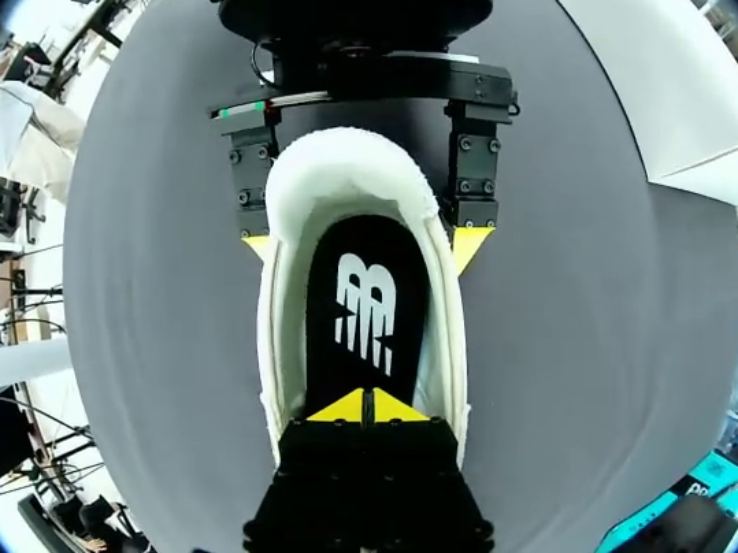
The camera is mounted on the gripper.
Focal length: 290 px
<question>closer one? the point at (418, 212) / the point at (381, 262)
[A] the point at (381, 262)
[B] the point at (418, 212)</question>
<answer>B</answer>
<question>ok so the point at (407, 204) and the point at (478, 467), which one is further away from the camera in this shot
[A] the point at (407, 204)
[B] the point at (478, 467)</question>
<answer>B</answer>
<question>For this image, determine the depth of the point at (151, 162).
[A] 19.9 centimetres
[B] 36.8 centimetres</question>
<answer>A</answer>
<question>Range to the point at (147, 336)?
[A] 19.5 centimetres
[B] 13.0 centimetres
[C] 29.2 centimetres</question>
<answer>A</answer>
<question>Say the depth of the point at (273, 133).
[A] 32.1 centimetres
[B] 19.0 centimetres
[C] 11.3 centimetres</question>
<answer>C</answer>
